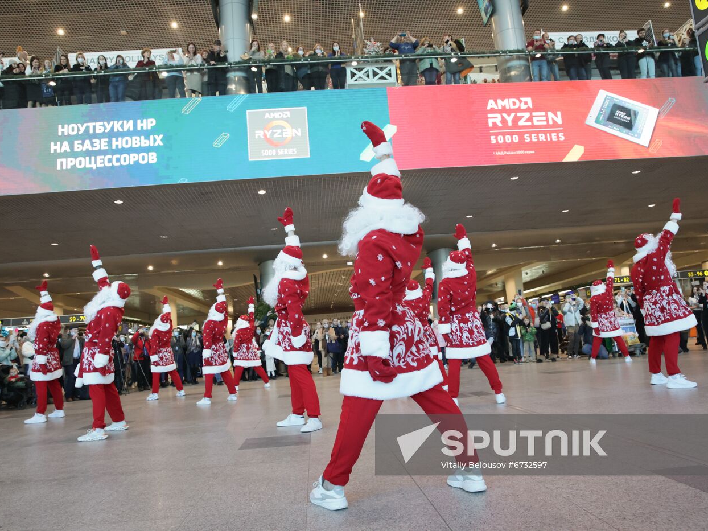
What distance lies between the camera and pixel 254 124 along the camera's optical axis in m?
10.8

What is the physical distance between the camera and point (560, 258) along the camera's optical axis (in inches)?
1011

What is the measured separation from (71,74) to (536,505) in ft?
39.8

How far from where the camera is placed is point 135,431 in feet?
19.1

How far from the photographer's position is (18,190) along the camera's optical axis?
10292 millimetres

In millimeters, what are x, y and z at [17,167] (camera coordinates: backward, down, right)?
(-10346, -2014, -6877)

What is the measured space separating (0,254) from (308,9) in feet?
41.9

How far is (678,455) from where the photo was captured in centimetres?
300

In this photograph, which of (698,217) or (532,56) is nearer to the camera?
(532,56)

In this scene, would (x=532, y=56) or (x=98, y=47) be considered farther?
(x=98, y=47)

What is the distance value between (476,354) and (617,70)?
9369mm

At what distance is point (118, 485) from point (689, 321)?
19.5 feet

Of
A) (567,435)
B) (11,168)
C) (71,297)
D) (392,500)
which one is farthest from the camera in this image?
(71,297)

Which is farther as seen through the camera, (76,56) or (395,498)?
(76,56)

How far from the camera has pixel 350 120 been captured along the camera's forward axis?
10.9 m

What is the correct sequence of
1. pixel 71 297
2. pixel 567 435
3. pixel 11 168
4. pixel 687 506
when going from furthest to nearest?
pixel 71 297, pixel 11 168, pixel 567 435, pixel 687 506

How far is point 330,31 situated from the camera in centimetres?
1846

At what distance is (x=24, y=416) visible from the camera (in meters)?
8.75

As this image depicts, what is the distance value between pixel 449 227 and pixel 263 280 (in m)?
7.16

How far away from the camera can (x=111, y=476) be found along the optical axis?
3.64 meters

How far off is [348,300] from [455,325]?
33817 mm

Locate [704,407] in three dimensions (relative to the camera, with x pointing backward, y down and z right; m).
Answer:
(-4.40, 1.22, 2.99)

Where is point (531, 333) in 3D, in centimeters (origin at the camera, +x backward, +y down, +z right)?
(-1445, 191, 499)
